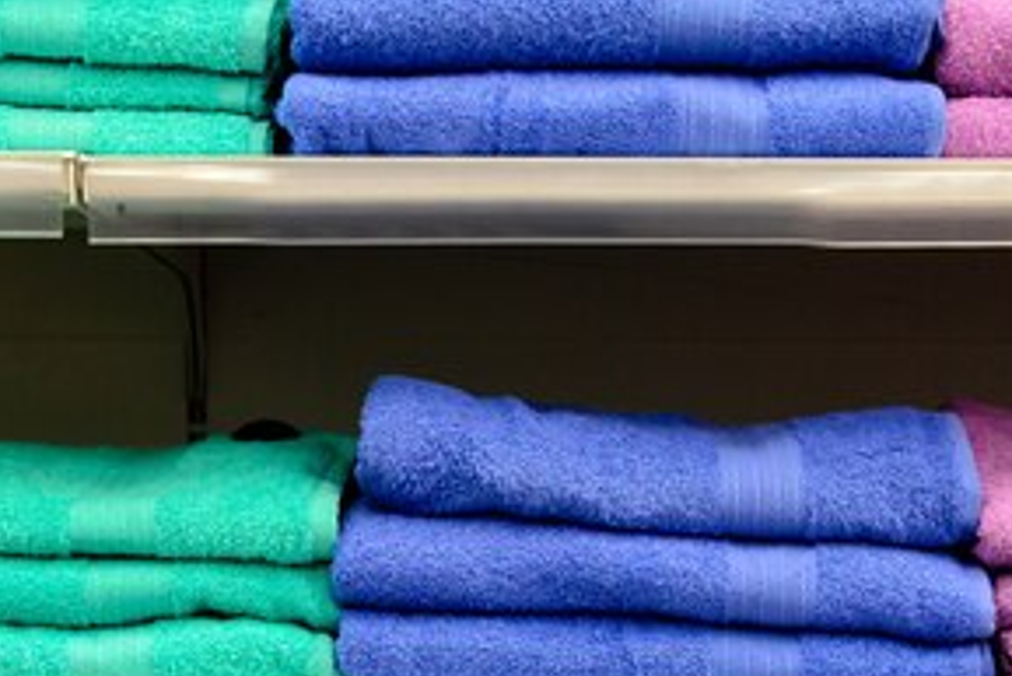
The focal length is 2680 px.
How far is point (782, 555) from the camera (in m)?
1.433
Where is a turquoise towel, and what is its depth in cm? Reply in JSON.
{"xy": [57, 499], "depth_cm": 145.2}
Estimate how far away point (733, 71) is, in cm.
143.5
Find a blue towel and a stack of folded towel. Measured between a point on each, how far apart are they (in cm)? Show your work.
Blue towel: at (614, 113), depth ~ 141.2 cm
Stack of folded towel: at (660, 555), depth ~ 142.7 cm
Difference across the image ~ 23.4 cm
Depth difference = 142.7 - 141.2 = 1.5 cm
Straight-line distance = sqrt(difference across the image**2 + depth difference**2) = sqrt(23.4**2 + 1.5**2) = 23.4 cm
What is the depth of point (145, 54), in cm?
142.8
